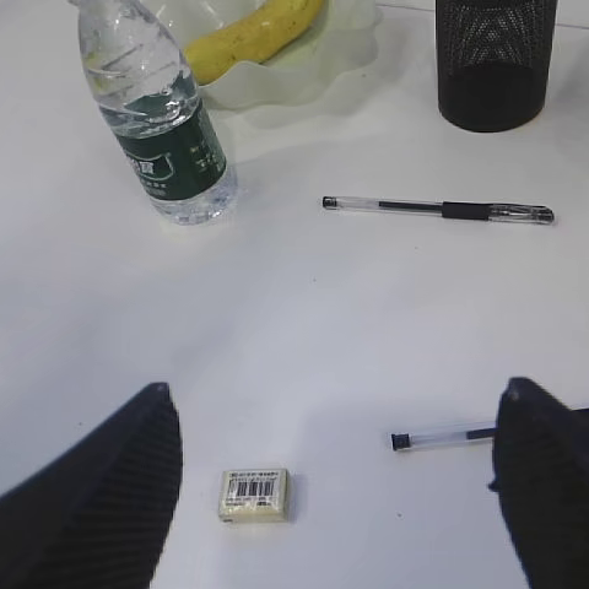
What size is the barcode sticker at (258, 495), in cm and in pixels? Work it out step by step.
True size ≈ 3.3 cm
Edge pixels: (220, 497), (290, 494)
Size in the image = sqrt((290 - 220)^2 + (497 - 494)^2) = 70 px
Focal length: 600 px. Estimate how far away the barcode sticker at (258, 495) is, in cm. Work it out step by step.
Distance from the camera = focal length * true size / size in the image = 600 * 3.3 / 70 = 28.3 cm
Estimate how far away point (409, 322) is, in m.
0.350
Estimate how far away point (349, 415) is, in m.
0.319
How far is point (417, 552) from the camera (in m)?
0.272
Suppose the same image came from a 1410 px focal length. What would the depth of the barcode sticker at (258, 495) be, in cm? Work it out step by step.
Distance from the camera = focal length * true size / size in the image = 1410 * 3.3 / 70 = 66.5 cm
